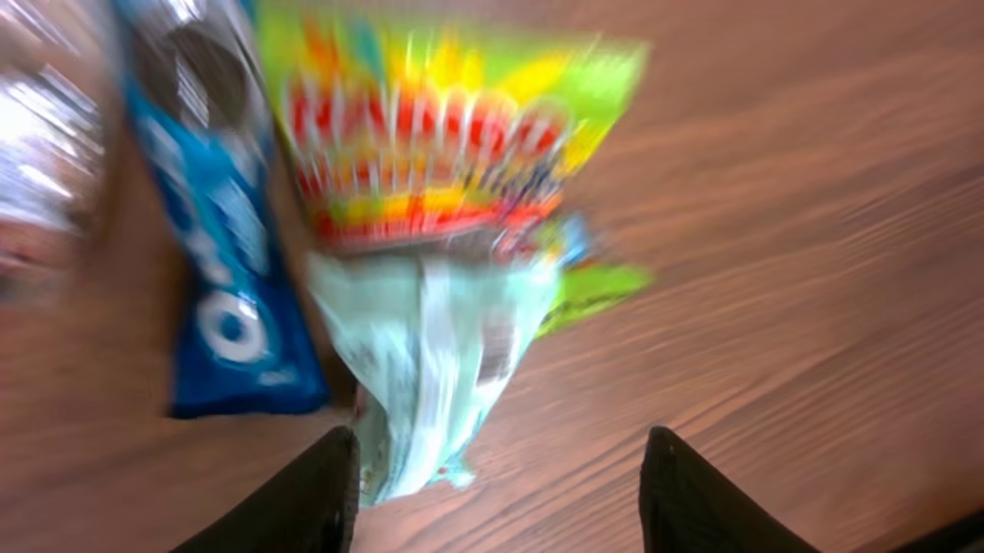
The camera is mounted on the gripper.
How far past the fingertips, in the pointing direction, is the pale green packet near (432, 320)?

0.108 meters

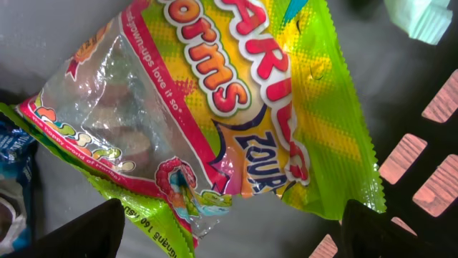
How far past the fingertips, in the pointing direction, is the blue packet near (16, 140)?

0.034 meters

